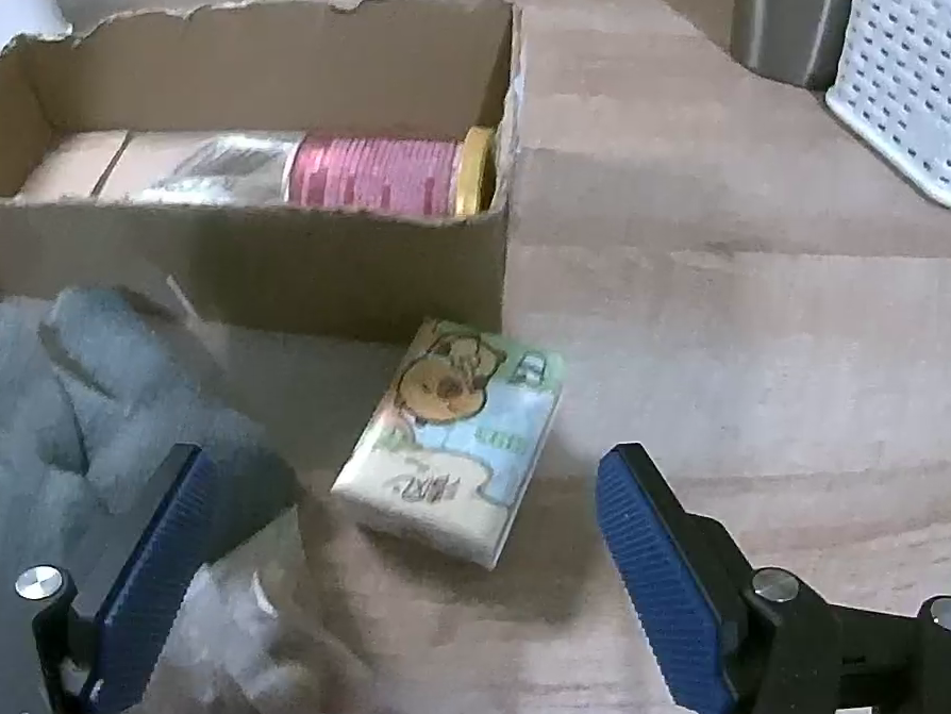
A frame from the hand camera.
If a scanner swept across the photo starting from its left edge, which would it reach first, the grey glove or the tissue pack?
The grey glove
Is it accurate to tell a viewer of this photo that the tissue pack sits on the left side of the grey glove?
No
